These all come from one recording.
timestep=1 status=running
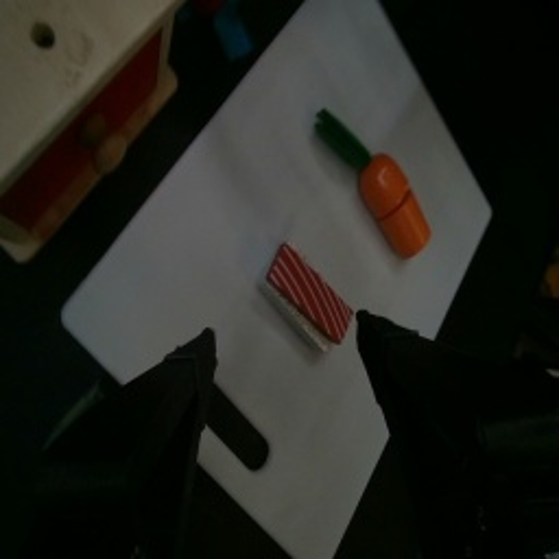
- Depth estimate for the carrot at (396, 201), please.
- 14.1 in
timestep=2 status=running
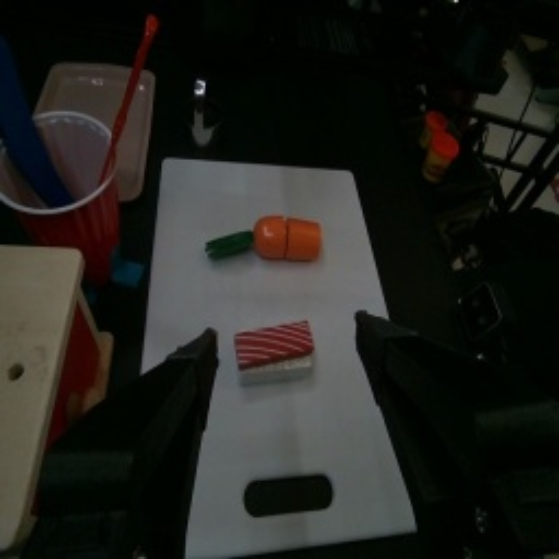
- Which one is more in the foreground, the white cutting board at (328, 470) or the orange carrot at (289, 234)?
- the white cutting board
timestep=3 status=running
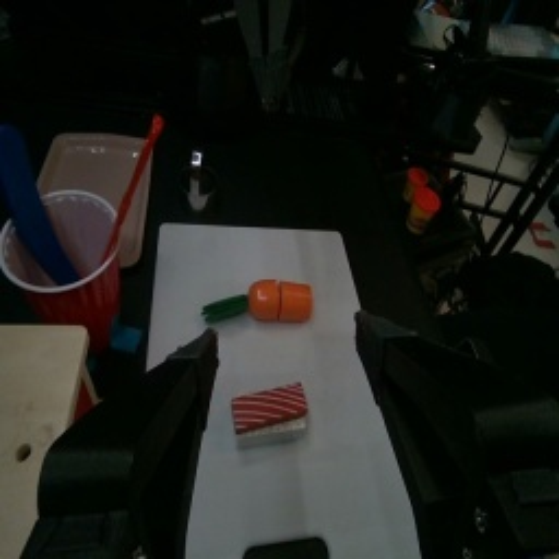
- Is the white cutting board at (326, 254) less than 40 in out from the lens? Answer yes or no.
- yes
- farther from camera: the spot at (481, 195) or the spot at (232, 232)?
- the spot at (481, 195)
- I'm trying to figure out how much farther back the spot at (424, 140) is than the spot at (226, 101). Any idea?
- 4.7 in
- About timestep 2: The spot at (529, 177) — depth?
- 46.4 in
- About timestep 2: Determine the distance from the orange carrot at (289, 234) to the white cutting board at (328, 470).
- 7.0 in
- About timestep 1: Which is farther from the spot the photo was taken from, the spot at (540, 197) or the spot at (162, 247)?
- the spot at (540, 197)
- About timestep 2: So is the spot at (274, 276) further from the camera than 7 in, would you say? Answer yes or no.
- yes
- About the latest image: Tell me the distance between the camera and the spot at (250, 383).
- 14.3 in
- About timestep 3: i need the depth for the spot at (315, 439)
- 13.6 in
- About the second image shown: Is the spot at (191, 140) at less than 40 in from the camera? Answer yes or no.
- yes
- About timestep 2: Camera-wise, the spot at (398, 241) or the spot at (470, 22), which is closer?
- the spot at (398, 241)
